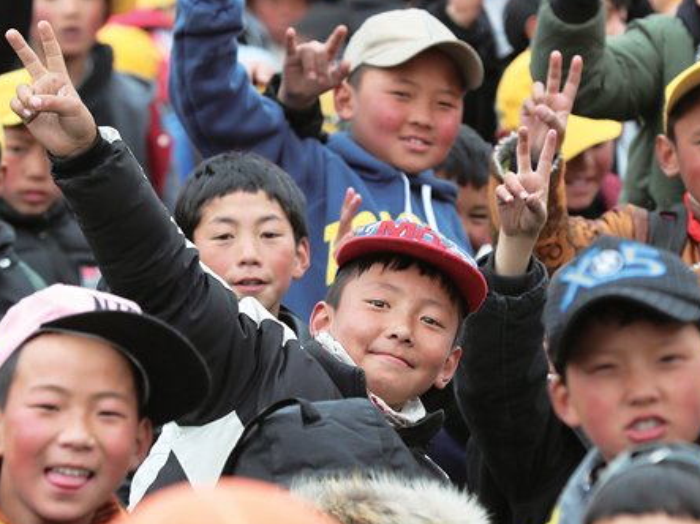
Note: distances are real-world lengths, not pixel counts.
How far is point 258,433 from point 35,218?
5457 millimetres

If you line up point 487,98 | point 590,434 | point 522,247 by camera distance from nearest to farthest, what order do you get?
point 590,434, point 522,247, point 487,98

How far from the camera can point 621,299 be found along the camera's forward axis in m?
8.53

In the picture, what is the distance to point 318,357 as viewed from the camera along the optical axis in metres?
11.1

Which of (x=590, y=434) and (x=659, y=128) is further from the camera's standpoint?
(x=659, y=128)

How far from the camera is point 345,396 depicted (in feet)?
36.0

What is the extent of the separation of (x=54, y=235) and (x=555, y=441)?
472 centimetres

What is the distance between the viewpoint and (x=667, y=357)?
28.3 feet

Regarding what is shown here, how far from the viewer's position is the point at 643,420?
856 centimetres

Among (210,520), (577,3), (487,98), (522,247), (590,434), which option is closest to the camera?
(210,520)

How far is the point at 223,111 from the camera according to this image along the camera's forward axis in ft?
44.9

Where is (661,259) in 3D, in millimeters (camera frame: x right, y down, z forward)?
(607, -5, 8743)

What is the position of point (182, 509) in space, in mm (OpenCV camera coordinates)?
(-224, 331, 6004)

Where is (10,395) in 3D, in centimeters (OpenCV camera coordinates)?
(-70, 27, 920)

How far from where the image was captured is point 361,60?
1438cm

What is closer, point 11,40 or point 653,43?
point 11,40

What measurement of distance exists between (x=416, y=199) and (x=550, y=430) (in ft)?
11.3

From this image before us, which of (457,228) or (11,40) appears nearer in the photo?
(11,40)

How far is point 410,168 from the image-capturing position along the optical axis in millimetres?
14190

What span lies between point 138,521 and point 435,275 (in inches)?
217

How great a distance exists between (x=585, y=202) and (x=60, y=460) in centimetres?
655

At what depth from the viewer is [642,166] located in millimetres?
14063

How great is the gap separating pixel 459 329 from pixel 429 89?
2538 mm
